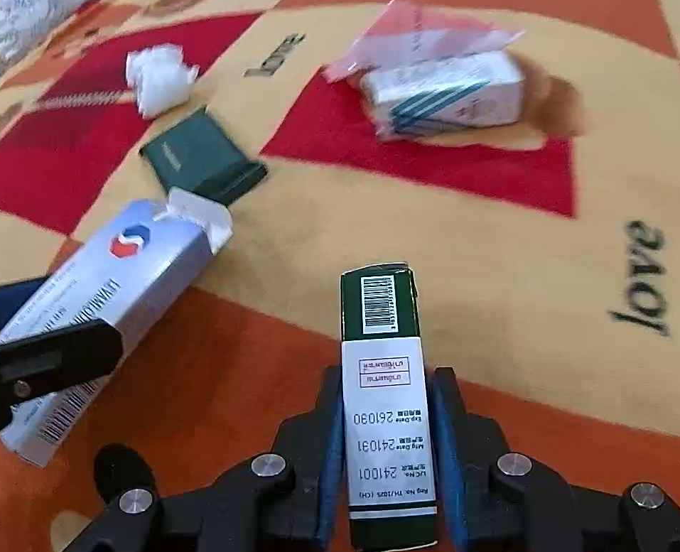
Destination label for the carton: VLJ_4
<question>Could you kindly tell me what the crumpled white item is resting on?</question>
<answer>The patterned cloth.</answer>
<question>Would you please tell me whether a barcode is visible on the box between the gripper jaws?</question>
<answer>Yes, it is.</answer>
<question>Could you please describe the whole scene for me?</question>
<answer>Several small boxes and packets lie on a patterned cloth in orange, red and cream, with dark lettering printed on it. Black gripper jaws hold a narrow green and white box at the bottom, and part of another black jaw shows at the left edge. A blue and white box, a flat dark green item, a crumpled white item and a package with pink wrapping are also on the cloth.</answer>
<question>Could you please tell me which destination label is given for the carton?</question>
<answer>VLJ_4</answer>
<question>From where this photo was taken, how far away is the green-and-white carton located at column 386, row 406? Round it.</question>
<answer>9 cm</answer>
<question>If I'm looking through this camera, how far away is point column 441, row 385? Round it.</question>
<answer>10 cm</answer>
<question>How far apart are point column 562, row 101 and the green-and-white carton located at column 386, row 406 in real space, point to point? Round it.</question>
<answer>20 cm</answer>
